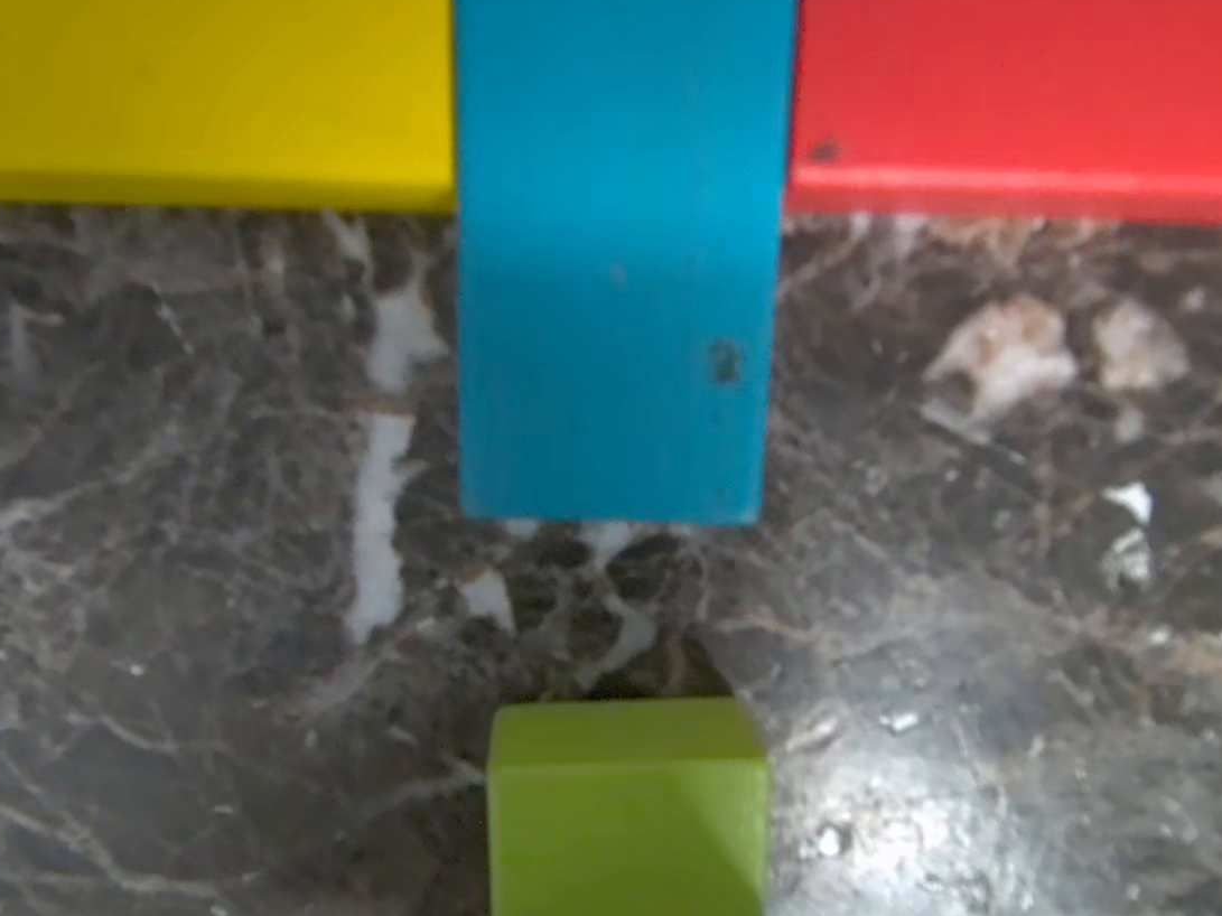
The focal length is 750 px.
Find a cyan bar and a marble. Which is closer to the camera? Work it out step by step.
Cyan bar: pixel (618, 244), depth: about 6.8 cm
Marble: pixel (18, 654), depth: about 9.1 cm
Compare the depths: 6.8 < 9.1
Closer to the camera: cyan bar
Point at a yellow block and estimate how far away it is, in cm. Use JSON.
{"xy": [98, 49], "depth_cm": 6.5}
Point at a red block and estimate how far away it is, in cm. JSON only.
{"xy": [1148, 49], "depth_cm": 6.5}
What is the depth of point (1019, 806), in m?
0.096
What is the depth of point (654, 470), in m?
0.072
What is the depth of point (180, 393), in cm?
8.5
